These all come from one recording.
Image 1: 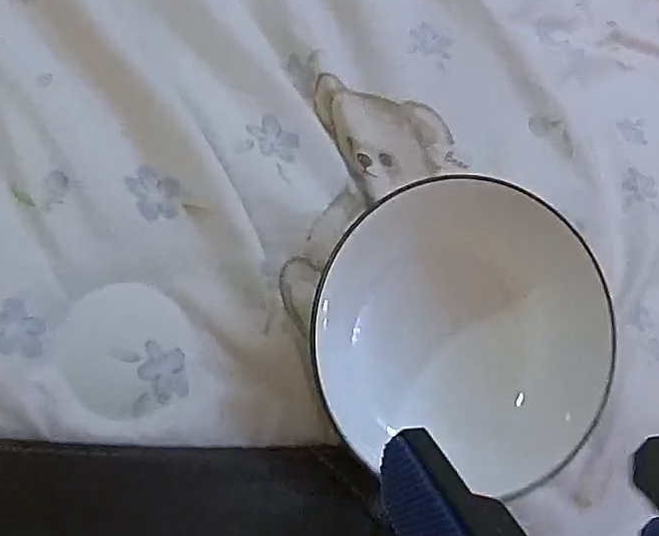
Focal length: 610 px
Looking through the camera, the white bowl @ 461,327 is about 260mm away.
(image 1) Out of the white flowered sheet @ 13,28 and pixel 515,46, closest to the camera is the white flowered sheet @ 13,28.
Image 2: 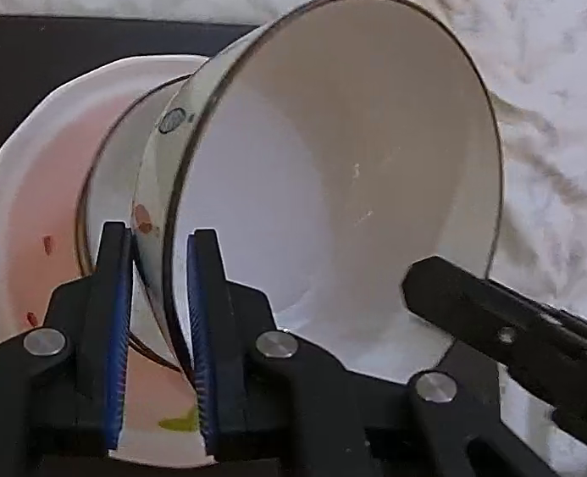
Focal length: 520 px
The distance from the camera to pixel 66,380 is 73mm.
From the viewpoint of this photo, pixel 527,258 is 397mm away.
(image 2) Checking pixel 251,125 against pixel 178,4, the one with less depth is pixel 251,125.
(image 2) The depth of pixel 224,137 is 147mm.
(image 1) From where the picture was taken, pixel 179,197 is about 237mm away.
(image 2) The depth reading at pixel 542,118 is 414mm.
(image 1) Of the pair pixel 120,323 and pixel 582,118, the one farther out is pixel 582,118.
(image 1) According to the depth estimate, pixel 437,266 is 251mm from the camera.
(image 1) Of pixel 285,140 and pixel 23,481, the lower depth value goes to pixel 23,481.
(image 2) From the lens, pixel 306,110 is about 154mm away.
